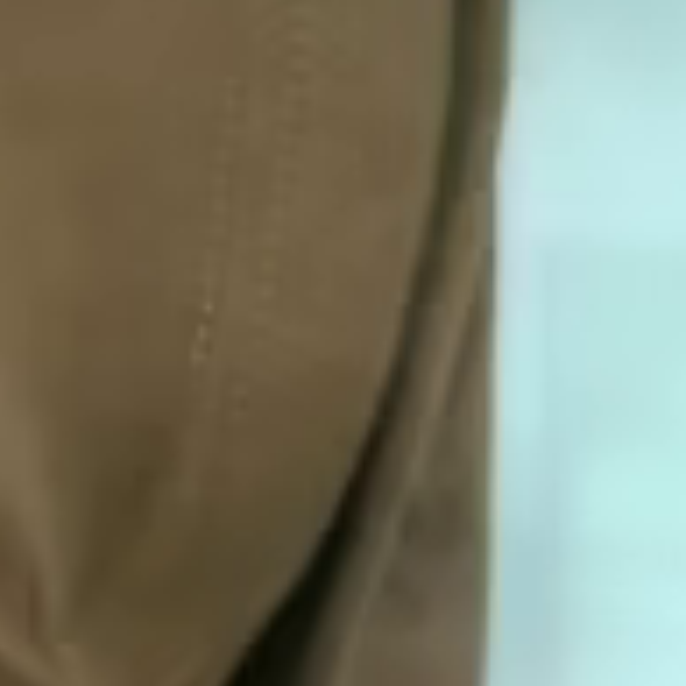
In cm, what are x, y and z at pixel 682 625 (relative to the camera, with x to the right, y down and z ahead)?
(4.0, 3.3, 19.4)

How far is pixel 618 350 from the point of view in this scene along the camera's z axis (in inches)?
7.03

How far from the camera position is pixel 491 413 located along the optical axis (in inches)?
7.34

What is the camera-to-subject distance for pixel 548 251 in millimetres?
175

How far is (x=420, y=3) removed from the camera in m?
0.17

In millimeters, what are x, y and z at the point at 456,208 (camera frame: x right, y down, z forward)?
(12, -14, 174)

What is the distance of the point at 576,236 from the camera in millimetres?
173

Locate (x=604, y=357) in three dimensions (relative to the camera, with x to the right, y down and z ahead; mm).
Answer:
(28, 2, 179)

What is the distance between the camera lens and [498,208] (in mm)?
174

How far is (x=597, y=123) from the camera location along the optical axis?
0.17 m

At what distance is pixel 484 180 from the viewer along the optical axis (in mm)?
172

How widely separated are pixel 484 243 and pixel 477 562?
4.3 centimetres

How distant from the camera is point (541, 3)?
0.16 m
